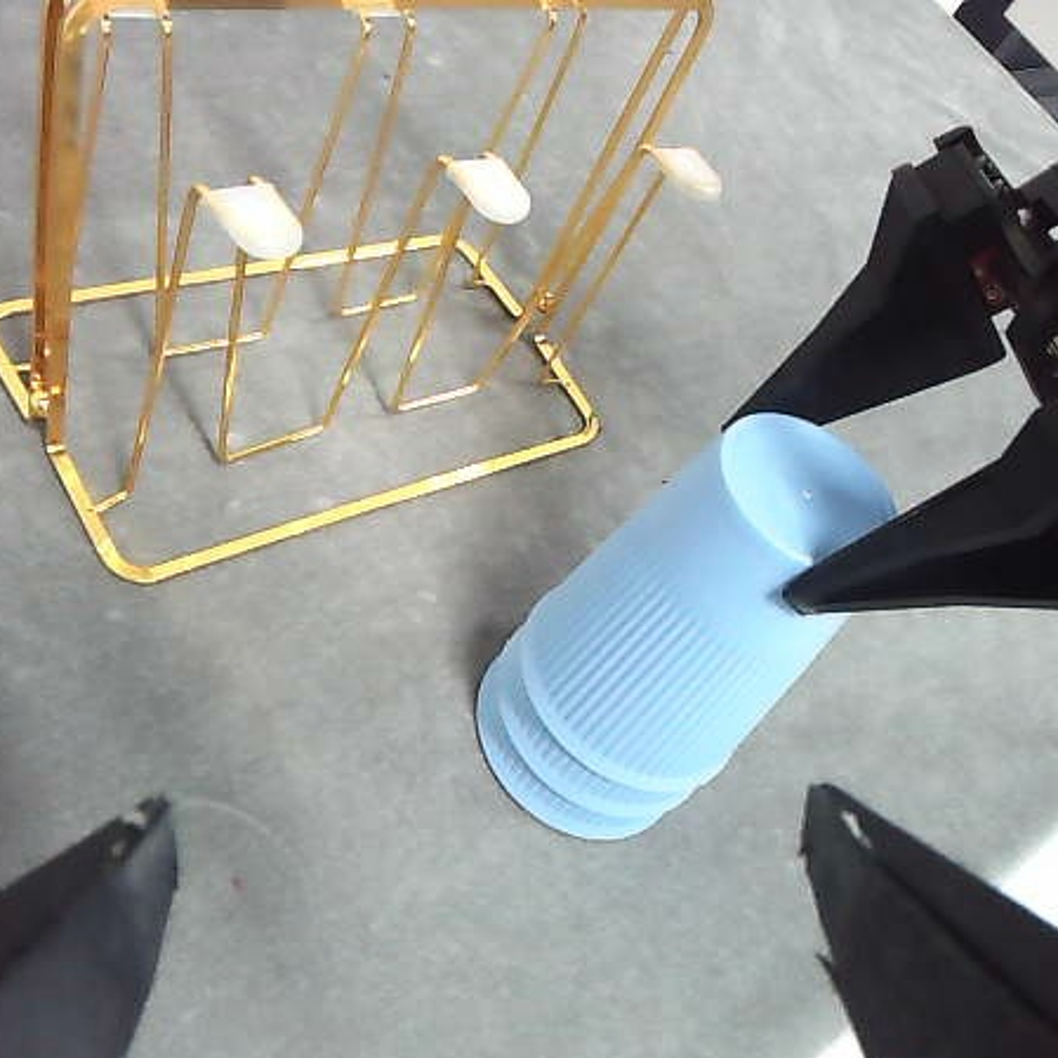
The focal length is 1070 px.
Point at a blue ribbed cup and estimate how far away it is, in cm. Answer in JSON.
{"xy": [639, 672], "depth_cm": 30.8}
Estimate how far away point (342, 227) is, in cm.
50.7
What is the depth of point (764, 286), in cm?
61.3
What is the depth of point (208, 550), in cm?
38.9
